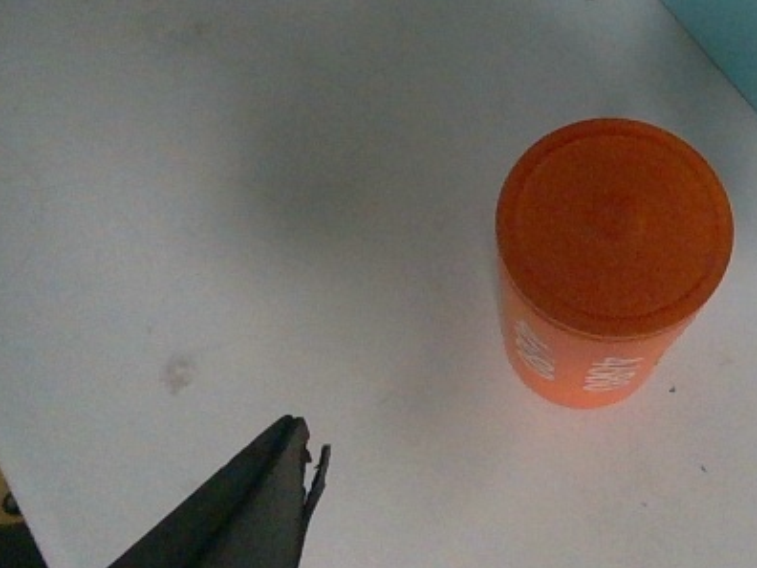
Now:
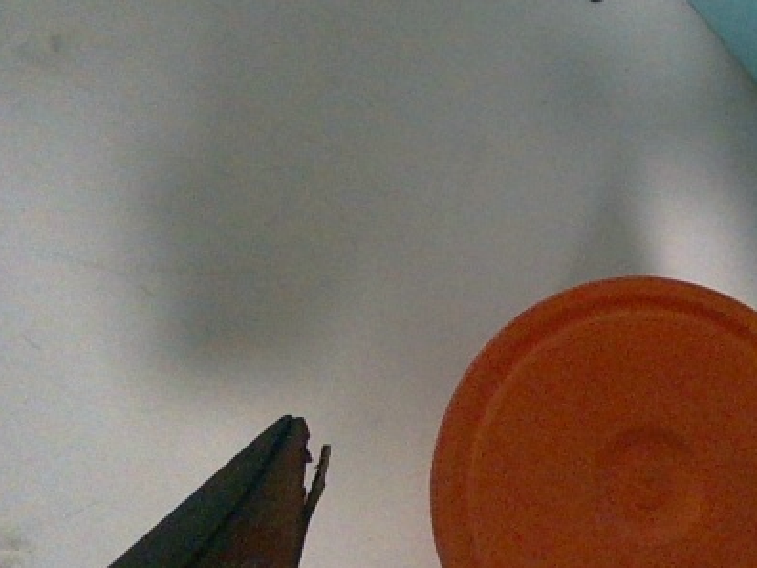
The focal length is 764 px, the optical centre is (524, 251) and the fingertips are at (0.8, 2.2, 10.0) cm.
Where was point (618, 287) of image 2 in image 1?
[601, 124]
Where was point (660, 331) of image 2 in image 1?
[626, 145]
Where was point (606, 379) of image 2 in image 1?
[592, 167]
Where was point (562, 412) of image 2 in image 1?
[567, 184]
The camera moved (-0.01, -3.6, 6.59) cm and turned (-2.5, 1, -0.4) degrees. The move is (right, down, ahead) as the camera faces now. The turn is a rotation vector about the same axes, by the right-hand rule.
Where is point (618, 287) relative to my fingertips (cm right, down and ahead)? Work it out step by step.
Same point in image 1: (601, 124)
Lens distortion: small
Without the rotation = (601, 124) rotated by (2.5, -1, 0.4) degrees = (589, 90)
Shift in y = 90 − 287 = -197 px
Pixels from centre = 90 − 251 = -161 px
Depth = (focal length × move down − pixels from centre × move ahead) ÷ shift = (764 × (-3.6) − (-161) × 6.59) ÷ (-197) = (-2750.4 − (-1060.99)) ÷ (-197) = -1689.41 ÷ (-197) = 8.6 cm
Right of the camera = (x − centre x) × depth ÷ focal length = (618 − 524) × 8.6 ÷ 764 = 1.1 cm
Down from the camera = (y − centre y) × depth ÷ focal length = (287 − 251) × 8.6 ÷ 764 = 0.4 cm
Offset = (right, down, depth) − fingertips = (1.1, 0.4, 8.6) − (0.8, 2.2, 10.0) = (0.3, -1.8, -1.4) cm
Between the fingers? no
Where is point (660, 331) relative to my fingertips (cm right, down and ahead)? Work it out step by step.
Same point in image 1: (626, 145)
Lens distortion: small
Without the rotation = (626, 145) rotated by (2.5, -1, 0.4) degrees = (614, 112)
Shift in y = 112 − 331 = -219 px
Pixels from centre = 112 − 251 = -139 px
Depth = (focal length × move down − pixels from centre × move ahead) ÷ shift = (764 × (-3.6) − (-139) × 6.59) ÷ (-219) = (-2750.4 − (-916.01)) ÷ (-219) = -1834.39 ÷ (-219) = 8.4 cm
Right of the camera = (x − centre x) × depth ÷ focal length = (660 − 524) × 8.4 ÷ 764 = 1.5 cm
Down from the camera = (y − centre y) × depth ÷ focal length = (331 − 251) × 8.4 ÷ 764 = 0.9 cm
Offset = (right, down, depth) − fingertips = (1.5, 0.9, 8.4) − (0.8, 2.2, 10.0) = (0.7, -1.3, -1.6) cm
Between the fingers? no
